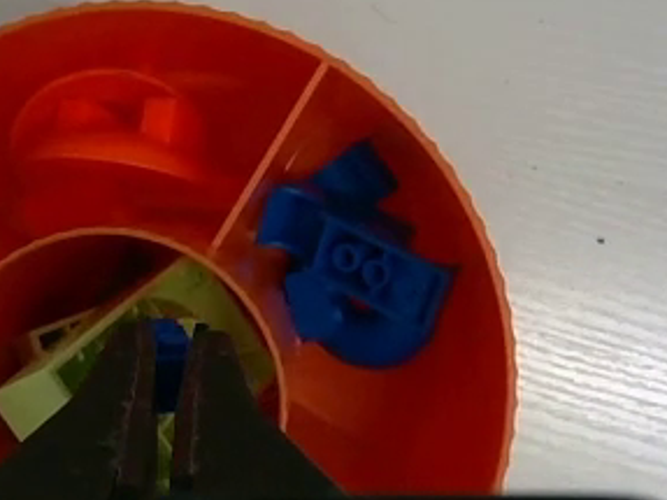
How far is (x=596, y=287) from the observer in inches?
10.75

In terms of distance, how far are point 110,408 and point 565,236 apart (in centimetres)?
19.3

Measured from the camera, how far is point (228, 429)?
98 mm

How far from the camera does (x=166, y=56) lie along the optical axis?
0.650ft

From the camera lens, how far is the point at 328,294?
21.7 centimetres

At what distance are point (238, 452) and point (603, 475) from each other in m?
0.207

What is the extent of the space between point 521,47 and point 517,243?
2.22 inches

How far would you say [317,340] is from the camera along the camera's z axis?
0.224 metres

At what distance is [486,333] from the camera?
18.9 cm

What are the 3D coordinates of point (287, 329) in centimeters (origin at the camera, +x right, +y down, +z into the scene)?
(-1.1, 1.8, 21.3)

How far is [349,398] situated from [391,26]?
0.364 ft

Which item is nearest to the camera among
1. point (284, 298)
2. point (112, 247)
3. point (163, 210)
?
point (112, 247)

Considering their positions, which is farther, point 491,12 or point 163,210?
point 491,12

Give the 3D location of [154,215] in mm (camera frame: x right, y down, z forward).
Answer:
(-39, -8, 196)

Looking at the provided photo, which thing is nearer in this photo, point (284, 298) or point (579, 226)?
point (284, 298)

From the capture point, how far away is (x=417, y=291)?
0.687 feet

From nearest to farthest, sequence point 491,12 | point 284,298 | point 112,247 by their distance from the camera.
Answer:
point 112,247, point 284,298, point 491,12

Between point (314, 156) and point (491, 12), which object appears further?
point (491, 12)

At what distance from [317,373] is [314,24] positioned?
105 millimetres

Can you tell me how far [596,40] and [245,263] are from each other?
13.3 cm

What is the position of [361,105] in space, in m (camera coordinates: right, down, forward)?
(0.005, -0.030, 0.191)

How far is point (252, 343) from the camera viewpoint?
16.7 cm

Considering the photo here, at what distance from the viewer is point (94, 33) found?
18.5cm
